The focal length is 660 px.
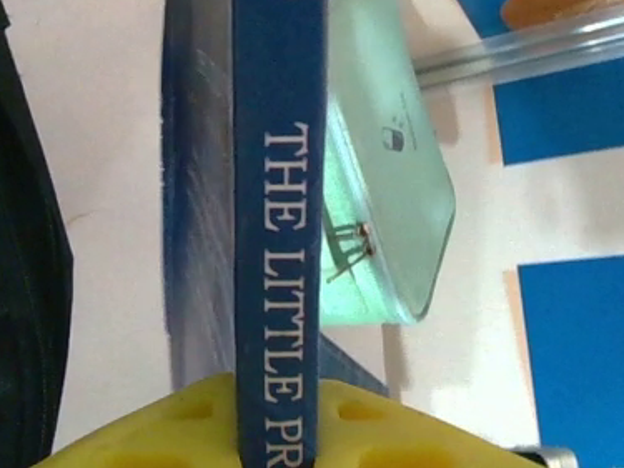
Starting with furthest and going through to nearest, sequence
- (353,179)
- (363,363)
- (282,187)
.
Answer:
1. (363,363)
2. (353,179)
3. (282,187)

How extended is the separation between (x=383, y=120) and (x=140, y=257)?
230 millimetres

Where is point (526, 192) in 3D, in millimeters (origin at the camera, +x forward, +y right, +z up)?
(726, 233, 47)

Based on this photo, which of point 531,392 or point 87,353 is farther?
point 531,392

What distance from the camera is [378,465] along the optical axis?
7.5cm

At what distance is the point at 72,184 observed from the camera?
0.325 metres

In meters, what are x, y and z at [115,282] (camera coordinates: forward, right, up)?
(0.346, -0.105, -0.025)

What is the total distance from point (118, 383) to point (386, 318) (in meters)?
0.220

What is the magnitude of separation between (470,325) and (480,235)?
0.099 m

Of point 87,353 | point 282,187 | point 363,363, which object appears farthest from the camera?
point 363,363

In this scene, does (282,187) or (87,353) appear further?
(87,353)

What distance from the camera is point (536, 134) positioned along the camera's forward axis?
0.728 meters

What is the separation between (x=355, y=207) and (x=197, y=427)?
37.1 centimetres

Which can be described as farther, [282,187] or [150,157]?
[150,157]

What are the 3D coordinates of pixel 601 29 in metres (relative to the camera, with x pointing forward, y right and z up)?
(0.688, 0.305, 0.216)

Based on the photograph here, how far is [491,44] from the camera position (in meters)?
0.729

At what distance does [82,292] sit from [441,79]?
55.7cm

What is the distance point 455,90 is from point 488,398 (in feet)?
1.135

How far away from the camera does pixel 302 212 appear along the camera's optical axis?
0.061 meters

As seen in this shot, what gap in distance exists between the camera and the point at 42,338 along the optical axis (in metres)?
0.220

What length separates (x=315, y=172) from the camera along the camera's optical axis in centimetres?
6.0

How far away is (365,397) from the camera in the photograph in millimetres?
86

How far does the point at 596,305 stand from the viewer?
2.247 feet
